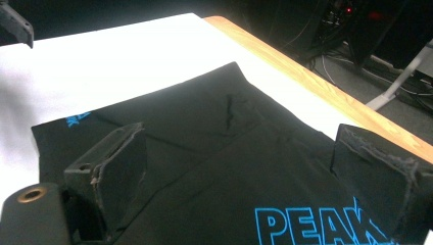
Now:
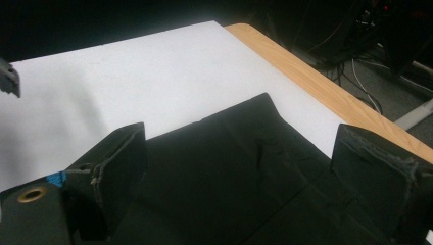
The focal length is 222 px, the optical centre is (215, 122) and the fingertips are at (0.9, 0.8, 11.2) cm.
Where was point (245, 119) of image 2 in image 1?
[218, 81]
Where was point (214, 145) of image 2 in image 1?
[194, 97]
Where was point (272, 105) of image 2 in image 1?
[239, 71]
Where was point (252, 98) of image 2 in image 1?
[224, 65]
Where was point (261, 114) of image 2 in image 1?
[231, 77]
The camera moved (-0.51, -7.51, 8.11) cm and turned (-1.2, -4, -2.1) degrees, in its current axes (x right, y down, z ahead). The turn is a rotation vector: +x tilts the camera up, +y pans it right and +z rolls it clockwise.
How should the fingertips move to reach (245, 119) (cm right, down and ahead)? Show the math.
Same point in image 1: (218, 81)
Lens distortion: small
With the camera's turn undone = (218, 81) rotated by (1.2, 4, 2.1) degrees = (235, 76)
Disparity in y = 76 − 119 = -43 px
Pixels from centre = 76 − 122 = -46 px
Depth = (focal length × move down − pixels from centre × move ahead) / disparity = (222 × (-7.51) − (-46) × 8.11) / (-43) = (-1667.22 − (-373.06)) / (-43) = -1294.16 / (-43) = 30.1 cm
Right of the camera = (x − centre x) × depth / focal length = (245 − 215) × 30.1 / 222 = 4.1 cm
Down from the camera = (y − centre y) × depth / focal length = (119 − 122) × 30.1 / 222 = -0.4 cm
From the fingertips = (right, down, depth) − fingertips = (4.1, -0.4, 30.1) − (0.9, 0.8, 11.2) = (3.2, -1.2, 18.9) cm
Would the fingertips close on that exact spot? no
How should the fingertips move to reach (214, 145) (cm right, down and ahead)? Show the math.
Same point in image 1: (194, 97)
Lens distortion: small
With the camera's turn undone = (194, 97) rotated by (1.2, 4, 2.1) degrees = (211, 92)
Disparity in y = 92 − 145 = -53 px
Pixels from centre = 92 − 122 = -30 px
Depth = (focal length × move down − pixels from centre × move ahead) / disparity = (222 × (-7.51) − (-30) × 8.11) / (-53) = (-1667.22 − (-243.3)) / (-53) = -1423.92 / (-53) = 26.9 cm
Right of the camera = (x − centre x) × depth / focal length = (214 − 215) × 26.9 / 222 = -0.1 cm
Down from the camera = (y − centre y) × depth / focal length = (145 − 122) × 26.9 / 222 = 2.8 cm
From the fingertips = (right, down, depth) − fingertips = (-0.1, 2.8, 26.9) − (0.9, 0.8, 11.2) = (-1.0, 2.0, 15.7) cm
Would the fingertips close on that exact spot? no
